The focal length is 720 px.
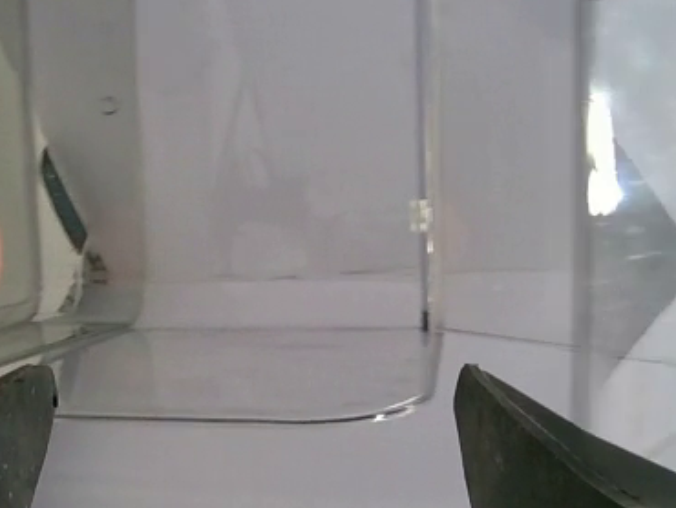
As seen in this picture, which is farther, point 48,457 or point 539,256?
point 539,256

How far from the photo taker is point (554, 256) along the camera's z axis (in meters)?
0.654

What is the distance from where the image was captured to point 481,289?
0.680 m

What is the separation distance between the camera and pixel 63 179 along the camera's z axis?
0.604 m

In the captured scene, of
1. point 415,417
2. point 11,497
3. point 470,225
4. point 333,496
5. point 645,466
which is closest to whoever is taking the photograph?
point 645,466

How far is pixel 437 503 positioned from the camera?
545 millimetres

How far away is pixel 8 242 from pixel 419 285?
0.229 metres

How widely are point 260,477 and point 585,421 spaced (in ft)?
0.873

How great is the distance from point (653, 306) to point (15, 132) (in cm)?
53.3

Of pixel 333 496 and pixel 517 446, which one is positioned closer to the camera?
pixel 517 446

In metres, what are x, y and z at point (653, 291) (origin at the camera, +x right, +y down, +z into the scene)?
(0.275, 0.034, 0.646)

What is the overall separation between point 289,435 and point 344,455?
1.97 inches

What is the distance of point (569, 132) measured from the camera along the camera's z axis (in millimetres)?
588

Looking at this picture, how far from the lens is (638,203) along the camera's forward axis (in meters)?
0.632

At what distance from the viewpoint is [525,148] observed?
59.2cm

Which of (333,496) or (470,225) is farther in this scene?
(470,225)

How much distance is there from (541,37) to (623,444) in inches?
12.36

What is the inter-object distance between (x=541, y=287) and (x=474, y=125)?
0.181 metres

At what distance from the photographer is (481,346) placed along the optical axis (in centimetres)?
63.9

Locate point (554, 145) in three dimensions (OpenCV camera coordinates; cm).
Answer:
(17.2, -8.6, 59.2)

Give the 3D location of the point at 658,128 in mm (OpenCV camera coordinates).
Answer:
(261, -101, 612)

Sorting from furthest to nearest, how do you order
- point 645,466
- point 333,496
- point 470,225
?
point 470,225, point 333,496, point 645,466

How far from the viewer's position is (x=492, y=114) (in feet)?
1.877
